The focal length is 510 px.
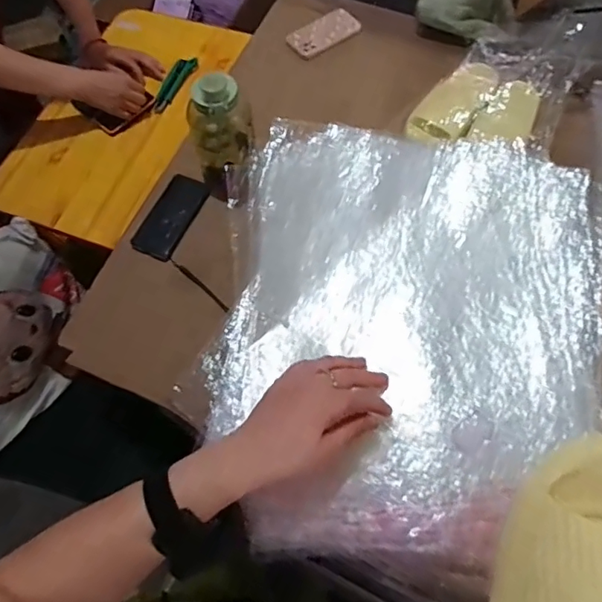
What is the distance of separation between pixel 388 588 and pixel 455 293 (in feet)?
0.957

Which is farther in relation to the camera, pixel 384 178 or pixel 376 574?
pixel 384 178

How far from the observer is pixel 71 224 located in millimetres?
971

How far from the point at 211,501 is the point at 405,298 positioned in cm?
27.9

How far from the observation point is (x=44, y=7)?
85.25 inches

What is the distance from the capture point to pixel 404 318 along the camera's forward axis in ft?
1.805

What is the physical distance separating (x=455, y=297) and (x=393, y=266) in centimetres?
7.3

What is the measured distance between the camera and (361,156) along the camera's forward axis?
603 mm

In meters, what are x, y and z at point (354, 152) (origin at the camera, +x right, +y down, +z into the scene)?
(0.064, -0.179, 0.603)

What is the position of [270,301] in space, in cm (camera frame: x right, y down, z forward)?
(-3.4, -0.1, 55.8)

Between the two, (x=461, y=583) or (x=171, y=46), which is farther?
(x=171, y=46)

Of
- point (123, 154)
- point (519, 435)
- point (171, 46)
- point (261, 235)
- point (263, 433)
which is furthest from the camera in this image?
point (171, 46)

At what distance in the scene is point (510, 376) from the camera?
1.702ft

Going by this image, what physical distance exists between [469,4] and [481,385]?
0.982m

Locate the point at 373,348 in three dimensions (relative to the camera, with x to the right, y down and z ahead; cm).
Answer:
(7.5, 4.7, 53.9)

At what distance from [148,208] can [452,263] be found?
1.987ft

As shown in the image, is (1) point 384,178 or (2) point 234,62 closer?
(1) point 384,178

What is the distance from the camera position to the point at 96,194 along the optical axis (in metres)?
0.986

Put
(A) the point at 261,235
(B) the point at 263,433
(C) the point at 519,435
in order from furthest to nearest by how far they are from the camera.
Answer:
1. (A) the point at 261,235
2. (C) the point at 519,435
3. (B) the point at 263,433

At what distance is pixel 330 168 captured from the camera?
1.952 ft

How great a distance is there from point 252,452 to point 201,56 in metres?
0.969

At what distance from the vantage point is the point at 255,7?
1.372m

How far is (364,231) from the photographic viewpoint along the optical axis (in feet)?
1.926
